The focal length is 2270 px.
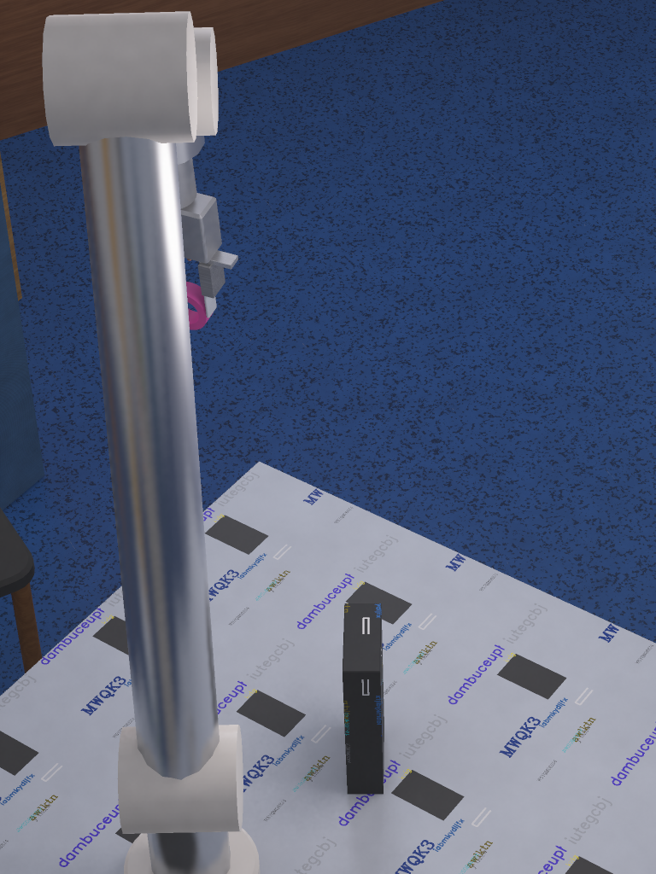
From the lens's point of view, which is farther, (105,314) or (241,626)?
(241,626)

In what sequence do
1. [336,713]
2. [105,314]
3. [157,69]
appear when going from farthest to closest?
[336,713] → [105,314] → [157,69]

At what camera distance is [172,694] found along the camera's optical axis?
2.011 meters

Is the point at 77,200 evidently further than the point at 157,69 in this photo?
Yes

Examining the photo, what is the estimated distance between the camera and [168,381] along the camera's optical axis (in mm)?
1849

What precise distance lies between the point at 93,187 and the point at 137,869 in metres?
0.743

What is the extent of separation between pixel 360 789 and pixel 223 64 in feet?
9.628

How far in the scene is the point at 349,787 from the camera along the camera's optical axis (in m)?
2.287

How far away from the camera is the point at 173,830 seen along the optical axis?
82.26 inches

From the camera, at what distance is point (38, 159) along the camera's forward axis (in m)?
4.731

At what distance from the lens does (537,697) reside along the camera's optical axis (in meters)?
2.387

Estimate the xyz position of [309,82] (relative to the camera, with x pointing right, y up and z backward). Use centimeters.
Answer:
(-4.0, 77.0, -492.5)

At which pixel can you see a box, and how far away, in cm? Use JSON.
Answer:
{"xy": [363, 697], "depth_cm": 220.1}

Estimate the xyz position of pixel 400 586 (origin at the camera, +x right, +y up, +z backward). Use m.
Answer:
(0.080, -0.166, -2.520)

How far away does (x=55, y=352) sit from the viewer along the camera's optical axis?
423.4cm

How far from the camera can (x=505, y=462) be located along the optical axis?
3.956 m

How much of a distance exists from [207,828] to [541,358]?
2.204 m

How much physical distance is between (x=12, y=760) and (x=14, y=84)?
2.634m
